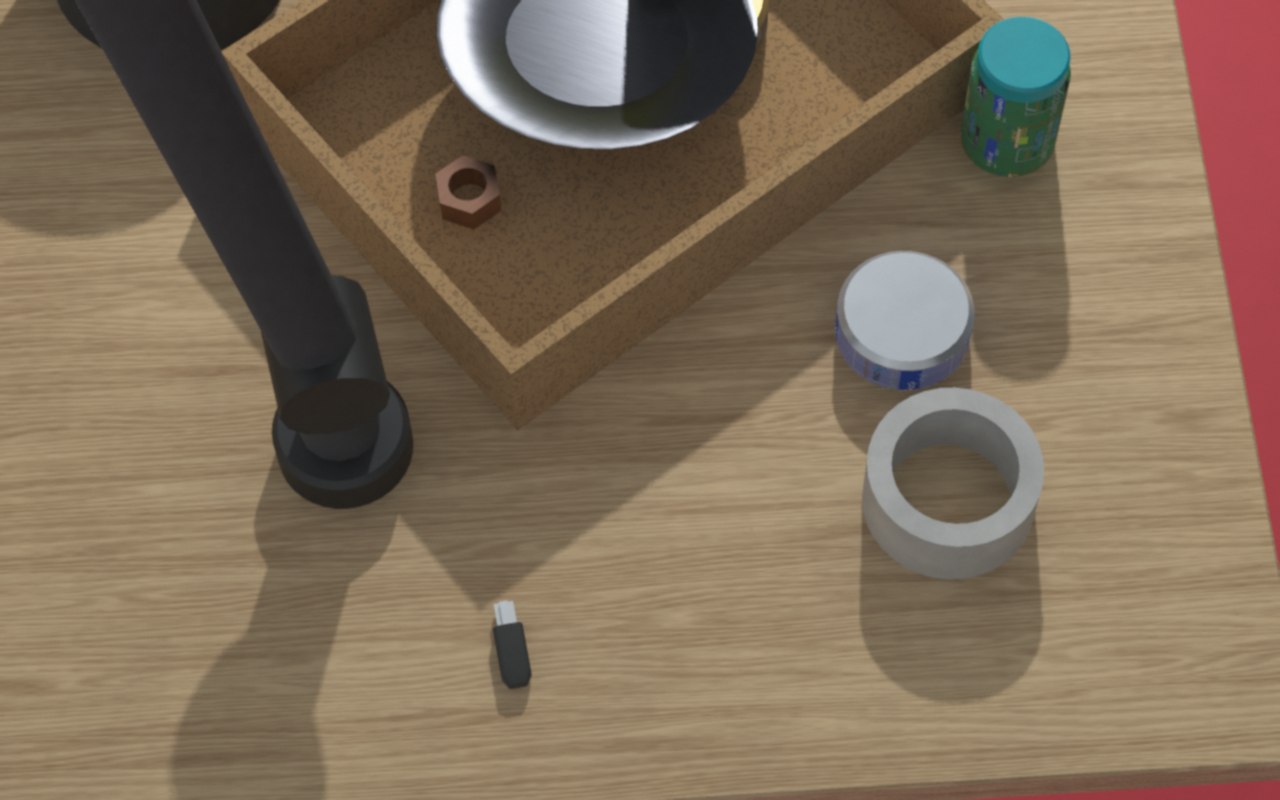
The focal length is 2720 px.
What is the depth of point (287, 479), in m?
1.656
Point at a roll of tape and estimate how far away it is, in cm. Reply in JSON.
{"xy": [971, 431], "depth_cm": 165.3}
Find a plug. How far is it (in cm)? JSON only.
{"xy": [511, 647], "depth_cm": 160.2}
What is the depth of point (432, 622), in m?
1.624
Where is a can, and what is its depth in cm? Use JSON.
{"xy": [904, 320], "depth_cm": 167.5}
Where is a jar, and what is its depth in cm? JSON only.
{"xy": [1016, 96], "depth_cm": 168.0}
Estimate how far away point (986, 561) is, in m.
1.618
